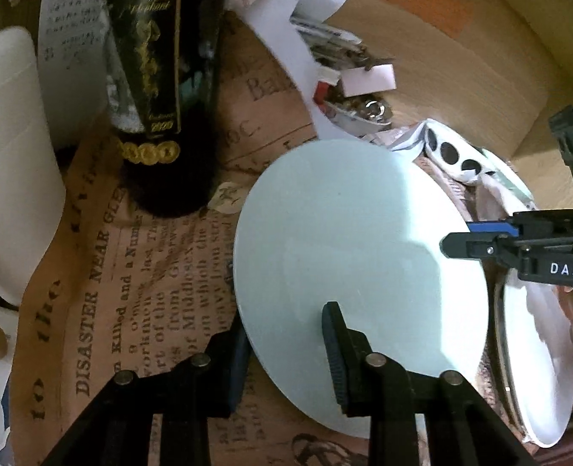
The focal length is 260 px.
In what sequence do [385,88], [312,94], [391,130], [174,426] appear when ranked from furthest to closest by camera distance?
[391,130]
[385,88]
[312,94]
[174,426]

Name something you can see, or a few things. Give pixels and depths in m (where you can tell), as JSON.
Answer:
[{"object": "pale blue-green plate", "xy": [358, 266], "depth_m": 0.144}, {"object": "white plate", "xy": [541, 352]}, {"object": "dark wine bottle", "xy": [162, 96], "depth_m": 0.106}]

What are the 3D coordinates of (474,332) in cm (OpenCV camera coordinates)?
(12.2, 6.3, 12.8)

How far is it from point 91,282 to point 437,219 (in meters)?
0.246

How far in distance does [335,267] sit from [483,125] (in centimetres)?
48.8

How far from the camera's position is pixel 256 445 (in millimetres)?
88

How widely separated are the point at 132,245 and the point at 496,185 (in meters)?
0.417

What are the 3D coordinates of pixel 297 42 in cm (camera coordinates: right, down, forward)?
(0.9, -15.3, 17.0)

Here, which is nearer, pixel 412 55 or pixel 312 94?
pixel 312 94

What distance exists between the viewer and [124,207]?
16.8 centimetres

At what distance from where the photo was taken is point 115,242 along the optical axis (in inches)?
5.99

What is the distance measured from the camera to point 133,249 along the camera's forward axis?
155 millimetres

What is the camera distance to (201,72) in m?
0.114

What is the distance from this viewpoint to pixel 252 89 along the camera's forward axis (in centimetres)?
17.1

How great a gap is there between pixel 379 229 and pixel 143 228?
16.1 centimetres

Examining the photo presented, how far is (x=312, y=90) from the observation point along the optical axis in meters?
0.208

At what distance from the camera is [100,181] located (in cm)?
14.9

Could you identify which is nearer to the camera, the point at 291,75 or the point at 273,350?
the point at 273,350
